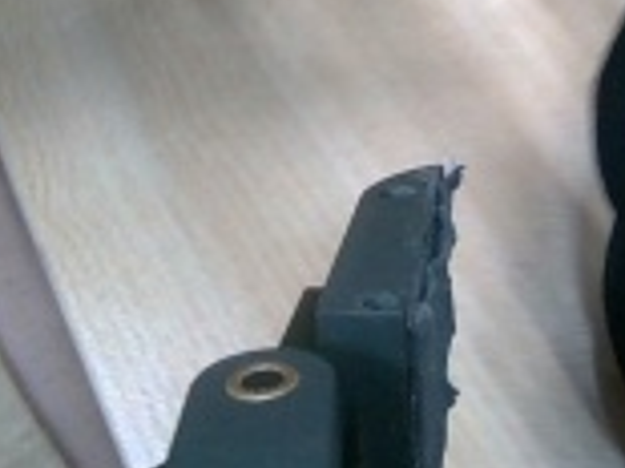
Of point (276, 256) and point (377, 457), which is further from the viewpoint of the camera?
point (276, 256)

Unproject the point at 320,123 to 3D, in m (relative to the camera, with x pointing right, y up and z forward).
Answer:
(0.002, 0.019, 0.152)

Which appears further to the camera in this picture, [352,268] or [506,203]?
[506,203]

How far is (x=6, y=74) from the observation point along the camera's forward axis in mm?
177

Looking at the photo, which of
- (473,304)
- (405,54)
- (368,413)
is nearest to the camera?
(368,413)

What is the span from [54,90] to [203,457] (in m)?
0.122

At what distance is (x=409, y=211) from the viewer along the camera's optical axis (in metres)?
0.091

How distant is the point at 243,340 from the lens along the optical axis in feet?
0.450

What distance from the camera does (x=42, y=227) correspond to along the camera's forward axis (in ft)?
0.519

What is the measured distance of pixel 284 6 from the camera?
0.167 metres

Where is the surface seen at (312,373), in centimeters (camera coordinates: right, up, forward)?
(0.0, -1.1, 7.2)

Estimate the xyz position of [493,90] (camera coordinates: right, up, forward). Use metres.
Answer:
(0.031, 0.024, 0.146)

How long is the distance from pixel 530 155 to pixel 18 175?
0.290ft

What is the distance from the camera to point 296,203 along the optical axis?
146mm

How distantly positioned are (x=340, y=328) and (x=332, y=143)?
0.078 meters

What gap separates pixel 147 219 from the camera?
15.3cm

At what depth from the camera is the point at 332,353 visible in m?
0.076

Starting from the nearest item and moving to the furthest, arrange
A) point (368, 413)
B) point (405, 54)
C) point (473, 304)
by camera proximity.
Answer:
point (368, 413), point (473, 304), point (405, 54)

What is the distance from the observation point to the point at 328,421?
0.067 metres

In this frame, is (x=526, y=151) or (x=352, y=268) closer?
(x=352, y=268)

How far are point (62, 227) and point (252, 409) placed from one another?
9.6 centimetres

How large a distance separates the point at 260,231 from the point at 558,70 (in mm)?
56

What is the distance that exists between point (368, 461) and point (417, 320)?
0.043 ft
